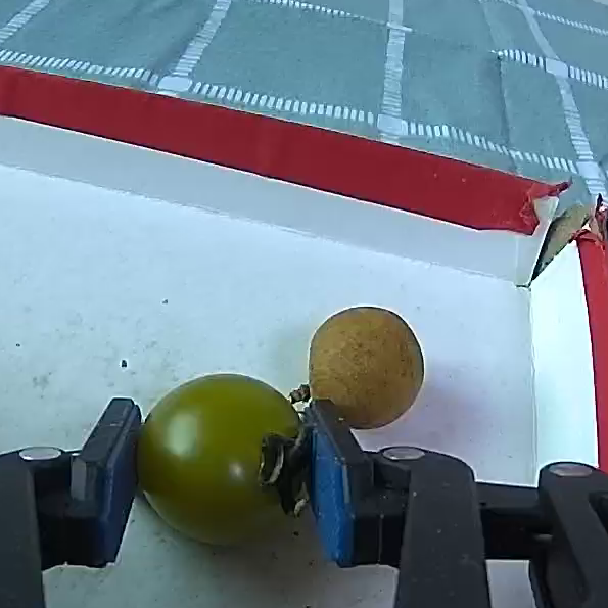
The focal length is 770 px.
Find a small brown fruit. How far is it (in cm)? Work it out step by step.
Position in the image: (362, 355)
Endpoints: (366, 307), (366, 428)
Apparent span = 428 - 307 = 121 px
Physical span ≈ 2.9 cm
Depth = focal length × physical span / apparent span = 770 × 2.9 / 121 = 18.5 cm
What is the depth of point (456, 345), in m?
0.207
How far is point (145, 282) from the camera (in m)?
0.215
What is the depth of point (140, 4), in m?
0.382
